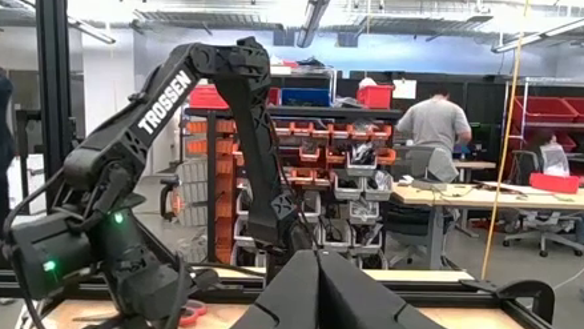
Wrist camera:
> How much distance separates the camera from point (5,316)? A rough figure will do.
2.3 m
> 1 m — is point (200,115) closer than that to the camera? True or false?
false
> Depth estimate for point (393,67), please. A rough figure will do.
5.0 m
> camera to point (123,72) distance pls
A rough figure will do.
5.0 m
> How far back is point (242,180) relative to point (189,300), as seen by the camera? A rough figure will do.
1.8 m
